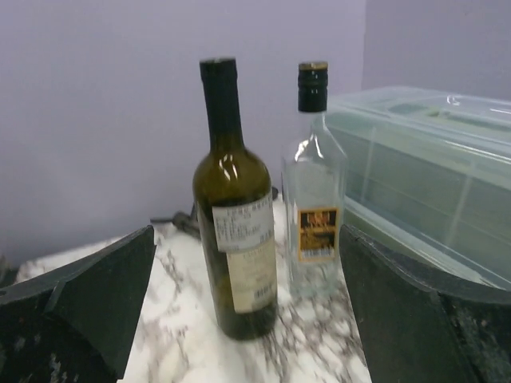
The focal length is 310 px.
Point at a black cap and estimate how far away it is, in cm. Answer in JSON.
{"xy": [313, 73], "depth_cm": 28.8}
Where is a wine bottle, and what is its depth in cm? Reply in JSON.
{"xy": [231, 179], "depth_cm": 26.3}
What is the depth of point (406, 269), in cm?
9.0
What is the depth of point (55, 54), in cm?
43.9
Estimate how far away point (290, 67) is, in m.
0.598
